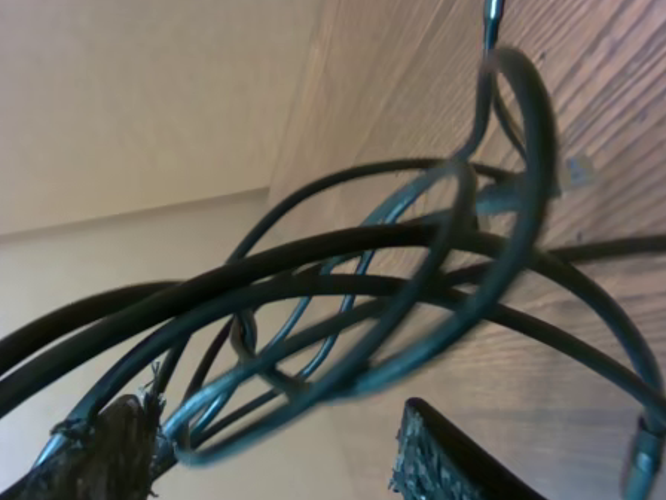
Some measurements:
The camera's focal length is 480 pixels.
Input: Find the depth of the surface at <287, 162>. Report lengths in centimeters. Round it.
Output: 81 cm.
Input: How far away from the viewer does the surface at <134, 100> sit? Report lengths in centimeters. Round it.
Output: 60 cm.
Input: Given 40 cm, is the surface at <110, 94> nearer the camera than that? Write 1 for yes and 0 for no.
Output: 0
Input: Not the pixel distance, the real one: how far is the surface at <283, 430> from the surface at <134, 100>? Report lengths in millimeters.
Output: 642 mm.
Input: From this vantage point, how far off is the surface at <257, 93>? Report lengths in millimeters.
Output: 672 mm.
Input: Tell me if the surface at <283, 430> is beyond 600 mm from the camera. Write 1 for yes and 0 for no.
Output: 1
